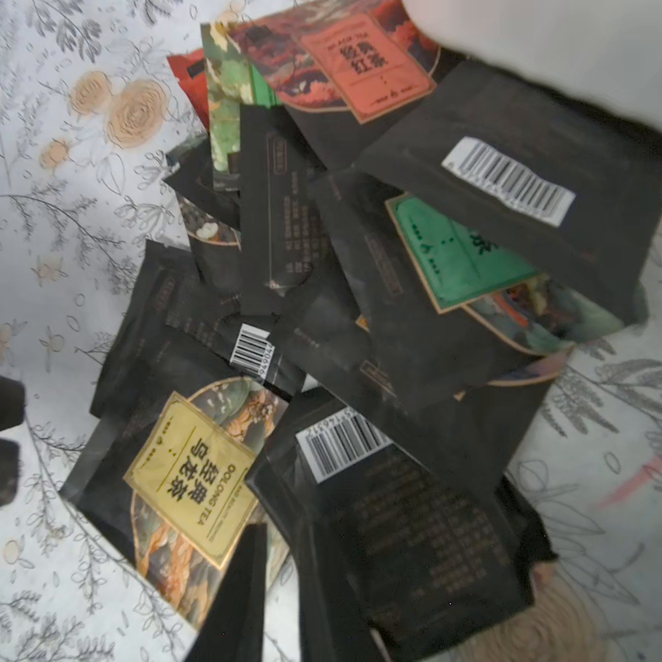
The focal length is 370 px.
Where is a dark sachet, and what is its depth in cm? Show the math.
Pixel: (549, 175)
Edge pixels: (424, 100), (652, 232)
Apparent size = √((652 − 424)² + (232 − 100)²) = 263 px
Physical size ≈ 7.8 cm
Depth = focal length × physical size / apparent size = 370 × 7.8 / 263 = 11.0 cm
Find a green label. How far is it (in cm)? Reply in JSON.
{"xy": [465, 267], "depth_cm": 11.0}
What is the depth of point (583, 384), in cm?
11.7
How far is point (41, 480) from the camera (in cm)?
17.1
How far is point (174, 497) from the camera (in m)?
0.141
